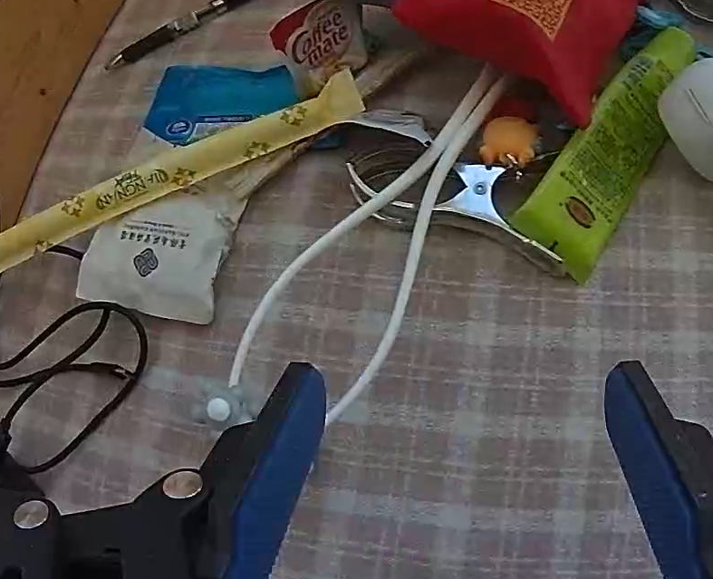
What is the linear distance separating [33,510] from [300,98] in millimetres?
242

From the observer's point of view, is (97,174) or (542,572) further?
(97,174)

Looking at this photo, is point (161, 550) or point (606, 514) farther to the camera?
point (606, 514)

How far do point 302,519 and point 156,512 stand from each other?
15.6 cm

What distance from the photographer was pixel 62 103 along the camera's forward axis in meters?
0.34

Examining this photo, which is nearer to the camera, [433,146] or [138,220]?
[433,146]

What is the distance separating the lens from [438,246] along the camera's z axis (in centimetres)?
24.9

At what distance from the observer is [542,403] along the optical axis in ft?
0.71

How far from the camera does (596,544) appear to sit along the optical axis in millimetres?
191

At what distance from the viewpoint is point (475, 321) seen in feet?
0.77

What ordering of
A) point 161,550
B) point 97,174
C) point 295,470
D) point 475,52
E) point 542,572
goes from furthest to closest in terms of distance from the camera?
1. point 97,174
2. point 475,52
3. point 542,572
4. point 295,470
5. point 161,550

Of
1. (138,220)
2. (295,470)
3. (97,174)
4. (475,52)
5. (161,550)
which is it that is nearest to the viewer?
(161,550)

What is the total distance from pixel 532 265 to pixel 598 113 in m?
0.08

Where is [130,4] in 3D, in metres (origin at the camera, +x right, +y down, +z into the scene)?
(-0.189, -0.212, 0.371)

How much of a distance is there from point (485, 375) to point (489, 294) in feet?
0.12

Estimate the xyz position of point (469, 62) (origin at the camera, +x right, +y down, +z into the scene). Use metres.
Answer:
(0.060, -0.125, 0.284)

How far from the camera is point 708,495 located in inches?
2.59

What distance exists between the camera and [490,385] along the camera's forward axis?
22.3cm

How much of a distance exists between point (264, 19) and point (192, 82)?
67 mm

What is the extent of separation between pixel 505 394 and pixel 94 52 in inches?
14.33

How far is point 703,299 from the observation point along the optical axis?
0.701 feet

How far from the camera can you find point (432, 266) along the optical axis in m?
0.25

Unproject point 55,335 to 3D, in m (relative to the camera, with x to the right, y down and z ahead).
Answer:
(-0.166, 0.029, 0.273)
